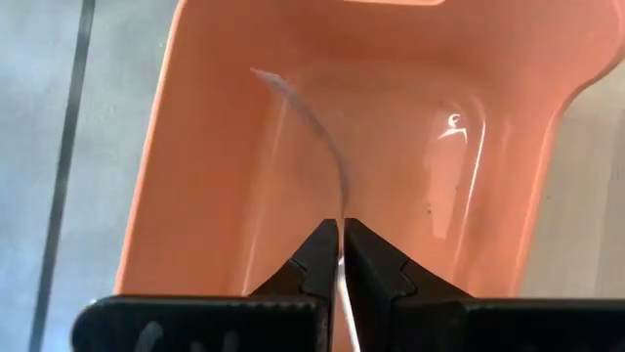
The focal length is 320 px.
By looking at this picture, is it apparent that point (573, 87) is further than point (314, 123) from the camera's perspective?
No

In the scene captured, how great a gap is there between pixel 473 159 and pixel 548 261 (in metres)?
0.06

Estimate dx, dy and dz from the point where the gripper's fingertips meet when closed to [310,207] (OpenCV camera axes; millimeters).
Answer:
(-13, -3, 65)

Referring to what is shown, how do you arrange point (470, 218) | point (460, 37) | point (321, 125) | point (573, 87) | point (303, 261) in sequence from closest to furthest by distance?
point (303, 261)
point (573, 87)
point (460, 37)
point (470, 218)
point (321, 125)

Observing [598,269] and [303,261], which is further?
[598,269]

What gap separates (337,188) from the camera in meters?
0.17

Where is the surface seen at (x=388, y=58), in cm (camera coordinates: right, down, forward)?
(3.7, -6.0, 15.7)

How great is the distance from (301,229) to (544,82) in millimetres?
127

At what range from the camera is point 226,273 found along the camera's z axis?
0.17 metres

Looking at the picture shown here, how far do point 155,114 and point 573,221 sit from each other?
0.608ft

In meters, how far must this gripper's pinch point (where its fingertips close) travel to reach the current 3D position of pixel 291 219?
0.07

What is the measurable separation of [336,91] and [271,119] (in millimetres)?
39

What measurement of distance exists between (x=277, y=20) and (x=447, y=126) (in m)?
0.10

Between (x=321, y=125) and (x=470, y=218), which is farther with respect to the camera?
(x=321, y=125)

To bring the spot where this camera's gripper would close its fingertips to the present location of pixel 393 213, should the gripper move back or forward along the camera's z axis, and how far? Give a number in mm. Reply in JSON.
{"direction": "forward", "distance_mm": 51}

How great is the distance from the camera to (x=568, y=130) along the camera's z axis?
0.15m

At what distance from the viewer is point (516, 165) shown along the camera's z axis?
0.12m

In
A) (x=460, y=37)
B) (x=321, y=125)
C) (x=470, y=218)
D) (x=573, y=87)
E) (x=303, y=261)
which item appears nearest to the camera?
(x=303, y=261)

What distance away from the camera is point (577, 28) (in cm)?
9.4

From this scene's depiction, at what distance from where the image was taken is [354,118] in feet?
0.55

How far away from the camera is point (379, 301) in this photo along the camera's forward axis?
6.6 cm

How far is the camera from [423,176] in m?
0.16

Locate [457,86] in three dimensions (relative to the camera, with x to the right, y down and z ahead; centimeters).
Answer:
(7.0, -4.5, 15.4)

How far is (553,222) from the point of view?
0.479 ft

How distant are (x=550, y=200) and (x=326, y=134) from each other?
113mm

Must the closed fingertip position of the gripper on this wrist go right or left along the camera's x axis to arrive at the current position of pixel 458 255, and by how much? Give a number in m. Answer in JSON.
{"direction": "right", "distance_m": 0.059}

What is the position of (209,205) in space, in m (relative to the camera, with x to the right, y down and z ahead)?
(-0.051, 0.013, 0.154)
